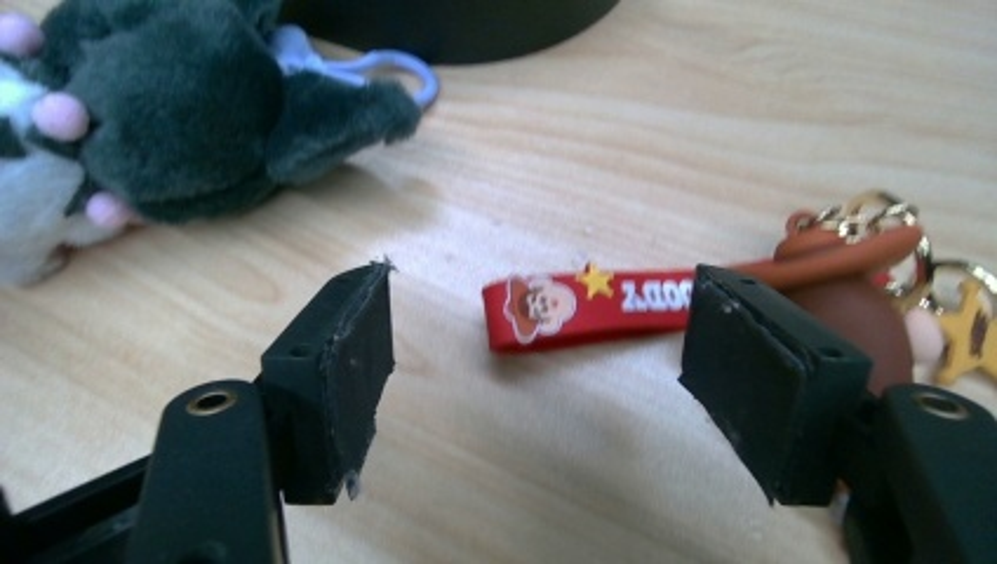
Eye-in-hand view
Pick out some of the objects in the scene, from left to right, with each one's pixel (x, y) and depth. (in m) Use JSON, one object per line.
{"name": "dark green plush toy", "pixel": [193, 113], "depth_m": 0.125}
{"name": "red strap keychain", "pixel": [523, 313], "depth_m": 0.124}

